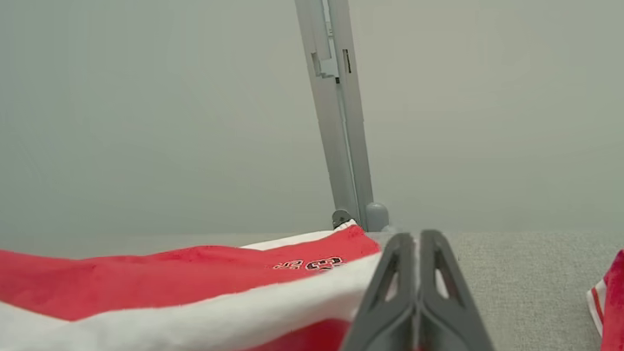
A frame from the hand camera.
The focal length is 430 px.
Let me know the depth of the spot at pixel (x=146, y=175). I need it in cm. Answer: It's roughly 87.1 cm from the lens.
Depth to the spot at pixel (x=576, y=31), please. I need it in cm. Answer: Roughly 54.9 cm.
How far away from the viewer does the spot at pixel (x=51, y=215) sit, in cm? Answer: I'd estimate 99.0 cm.
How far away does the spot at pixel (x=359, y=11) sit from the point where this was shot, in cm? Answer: 64.1 cm or so.
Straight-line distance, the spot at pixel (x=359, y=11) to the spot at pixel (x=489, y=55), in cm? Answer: Close to 20.0 cm.
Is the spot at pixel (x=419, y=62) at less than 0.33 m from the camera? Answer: No
